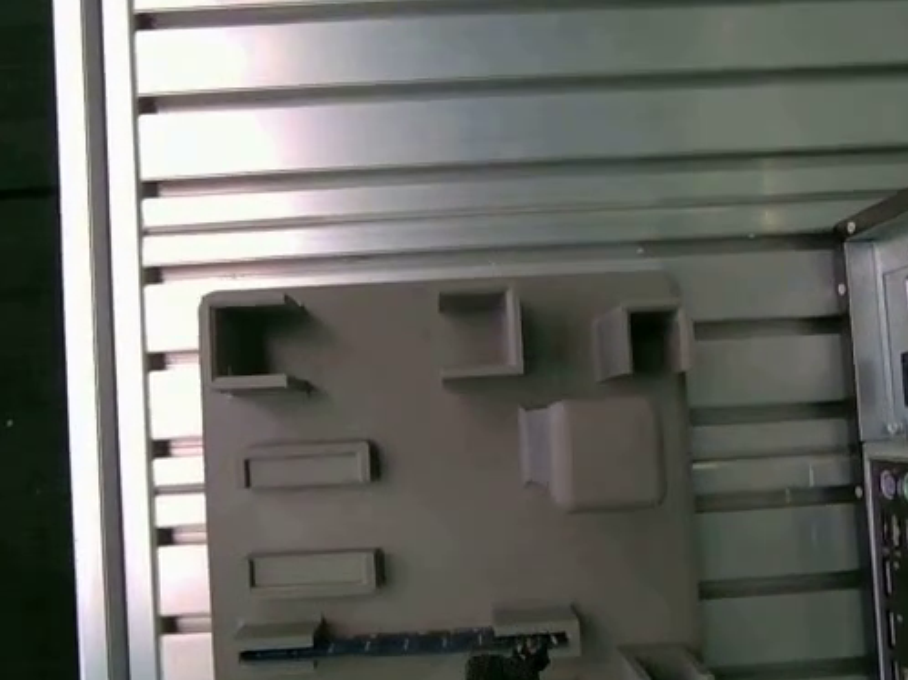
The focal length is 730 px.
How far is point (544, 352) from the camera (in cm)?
32.5
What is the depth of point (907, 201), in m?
0.281
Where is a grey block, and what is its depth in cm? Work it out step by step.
Pixel: (591, 449)
Edges: (587, 401), (597, 510)
Size in pixels = √((597 − 587)² + (510 − 401)²) = 109 px
Actual size ≈ 2.8 cm
Depth = focal length × actual size / size in pixels = 730 × 2.8 / 109 = 18.8 cm
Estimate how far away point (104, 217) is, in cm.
33.2
